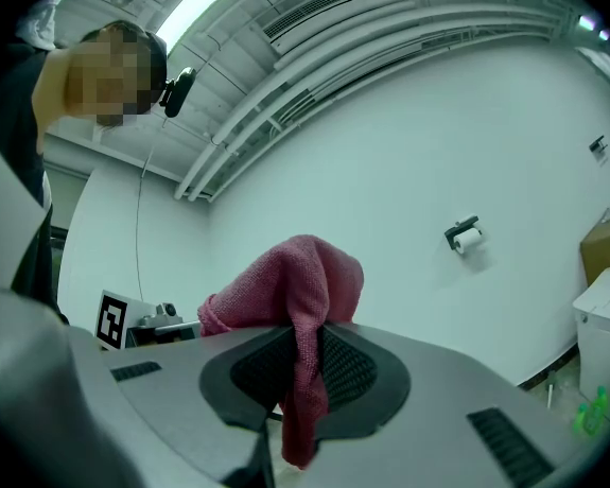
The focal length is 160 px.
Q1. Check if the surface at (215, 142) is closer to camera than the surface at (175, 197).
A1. Yes

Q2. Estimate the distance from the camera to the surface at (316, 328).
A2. 0.10m

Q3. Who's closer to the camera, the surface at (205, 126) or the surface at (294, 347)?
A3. The surface at (294, 347)

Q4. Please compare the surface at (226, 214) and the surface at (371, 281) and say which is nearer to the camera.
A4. The surface at (371, 281)

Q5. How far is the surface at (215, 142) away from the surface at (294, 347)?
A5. 1.76m

